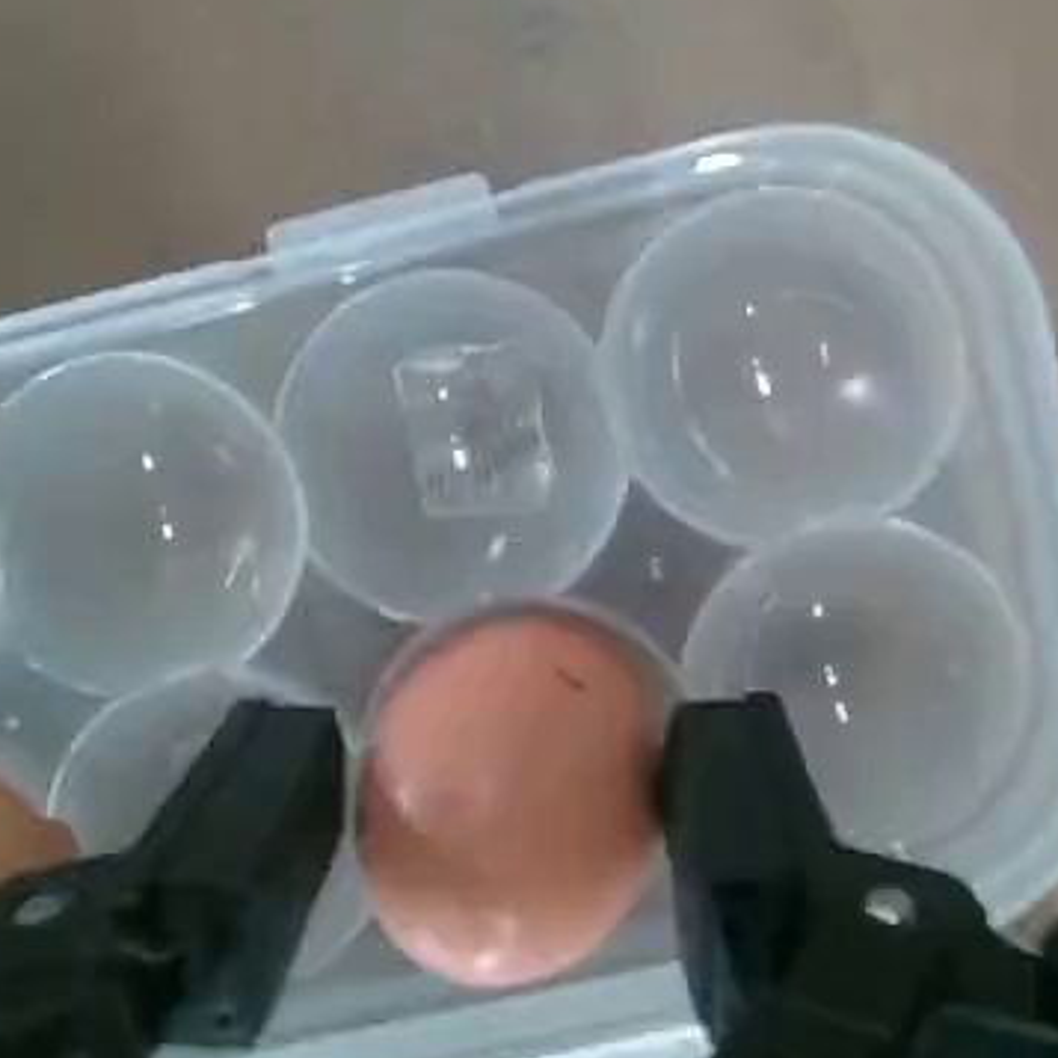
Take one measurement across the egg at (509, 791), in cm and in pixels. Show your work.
Real size ≈ 4.4 cm
Endpoints: (500, 984), (518, 608)
Size in pixels = √((518 - 500)² + (984 - 608)²) = 376 px
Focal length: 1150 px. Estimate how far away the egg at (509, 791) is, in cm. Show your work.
Distance = focal length · real size / size in pixels = 1150 · 4.4 / 376 = 13.5 cm
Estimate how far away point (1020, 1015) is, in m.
0.088
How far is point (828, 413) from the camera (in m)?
0.168
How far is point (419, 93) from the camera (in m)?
0.187
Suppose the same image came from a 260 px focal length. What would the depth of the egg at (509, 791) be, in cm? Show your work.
Distance = focal length · real size / size in pixels = 260 · 4.4 / 376 = 3.0 cm
